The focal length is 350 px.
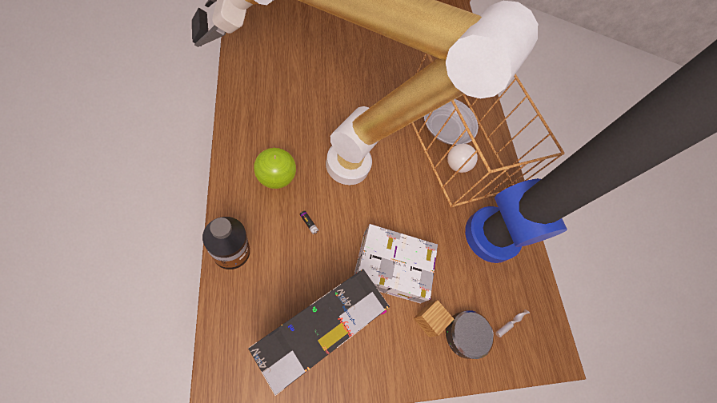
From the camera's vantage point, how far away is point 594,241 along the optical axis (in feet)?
5.429

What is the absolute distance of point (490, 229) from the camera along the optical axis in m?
0.723

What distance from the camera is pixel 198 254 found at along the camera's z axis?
1271 millimetres

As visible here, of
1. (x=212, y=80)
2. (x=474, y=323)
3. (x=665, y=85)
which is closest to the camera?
(x=665, y=85)

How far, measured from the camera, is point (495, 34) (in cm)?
35.8

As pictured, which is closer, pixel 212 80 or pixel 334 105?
pixel 334 105

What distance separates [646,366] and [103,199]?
87.97 inches

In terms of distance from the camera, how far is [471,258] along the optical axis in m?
0.753

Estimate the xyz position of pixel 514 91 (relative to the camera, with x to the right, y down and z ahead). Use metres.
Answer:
(0.871, -0.616, 1.965)

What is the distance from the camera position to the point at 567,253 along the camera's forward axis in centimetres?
159.9

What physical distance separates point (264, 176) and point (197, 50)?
130.1 cm

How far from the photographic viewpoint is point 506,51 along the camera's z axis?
356mm

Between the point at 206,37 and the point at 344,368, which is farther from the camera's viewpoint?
the point at 206,37

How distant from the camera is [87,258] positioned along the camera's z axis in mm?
1193

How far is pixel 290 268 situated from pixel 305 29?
2.094 ft

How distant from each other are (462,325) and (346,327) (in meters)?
0.297

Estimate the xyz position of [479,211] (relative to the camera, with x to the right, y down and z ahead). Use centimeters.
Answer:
(26.4, 2.2, 76.5)
